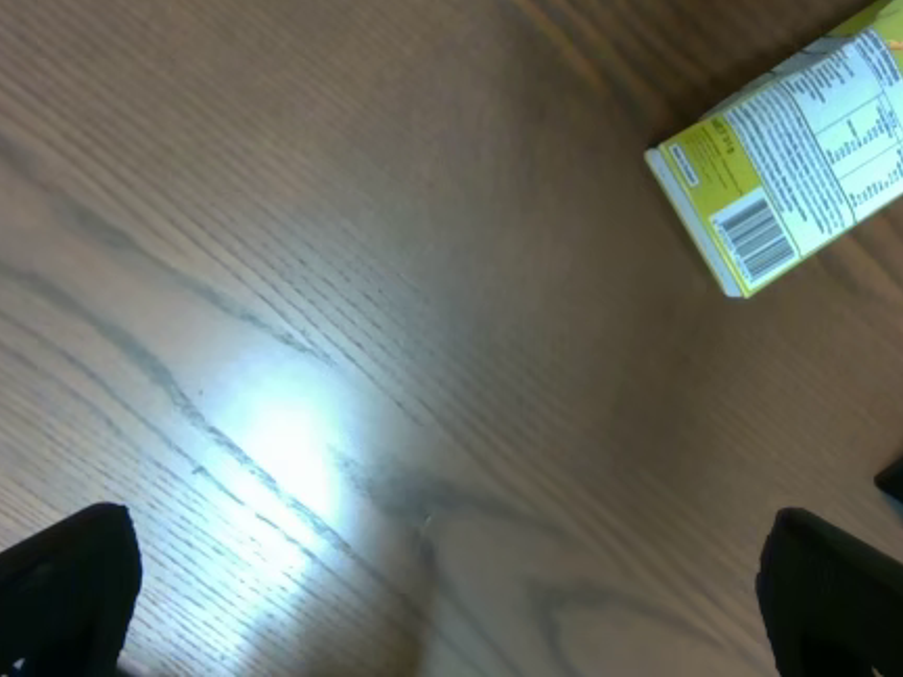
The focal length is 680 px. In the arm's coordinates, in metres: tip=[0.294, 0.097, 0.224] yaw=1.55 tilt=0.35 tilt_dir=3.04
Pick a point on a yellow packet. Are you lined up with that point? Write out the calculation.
Yellow packet: at (891, 99)
Going straight down, the gripper lands at: (425, 317)
Error right in the image ≈ 0.197 m
Error up in the image ≈ 0.101 m
Image right, in the arm's axes = (cos(yaw), sin(yaw)) = (cos(1.55), sin(1.55)) = (0.021, 1.000)
Image up, in the arm's axes = (-sin(yaw), cos(yaw)) = (-1.000, 0.021)
Move = error right × image right + error up × image up = 0.197 × (0.021, 1.000) + 0.101 × (-1.000, 0.021) = (-0.097, 0.199) m
Goal = tip + move = (0.294, 0.097) + (-0.097, 0.199) = (0.197, 0.296) m
Distance to move = √((-0.097)² + 0.199²) = 0.221 m
Lined up (within 0.02 m)? 0.221 ≥ 0.02, so no
